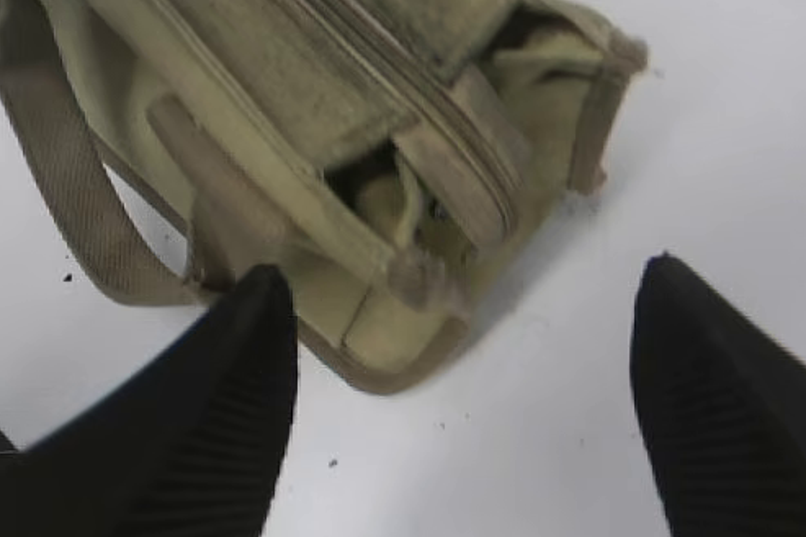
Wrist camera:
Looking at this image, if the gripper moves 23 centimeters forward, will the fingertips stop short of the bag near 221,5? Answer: No
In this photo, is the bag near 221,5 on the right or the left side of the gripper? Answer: left
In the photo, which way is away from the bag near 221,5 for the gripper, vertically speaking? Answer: down
